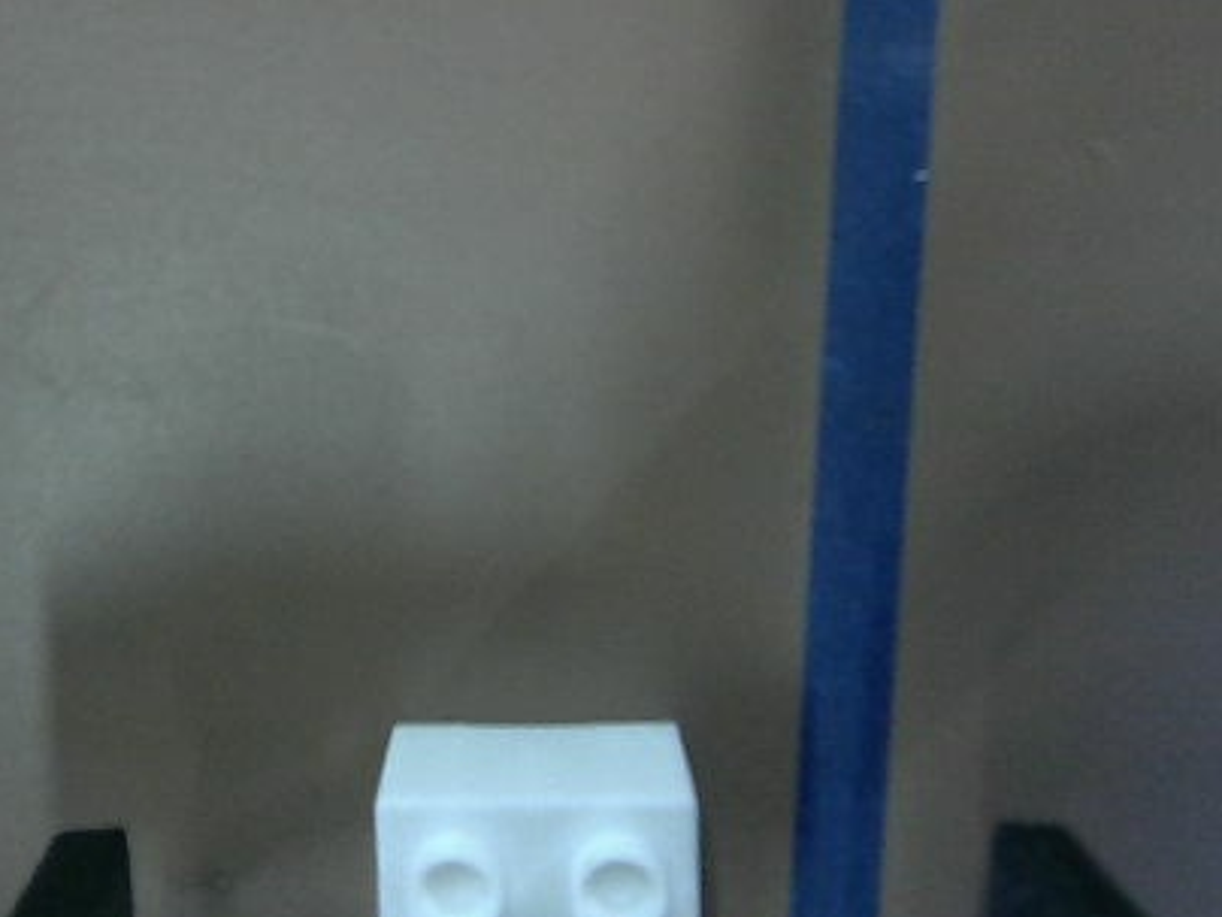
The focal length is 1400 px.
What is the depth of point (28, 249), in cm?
15.9
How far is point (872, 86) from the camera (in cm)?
15.5
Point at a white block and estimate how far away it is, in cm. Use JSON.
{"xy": [533, 845], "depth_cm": 14.3}
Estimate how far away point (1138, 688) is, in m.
0.160
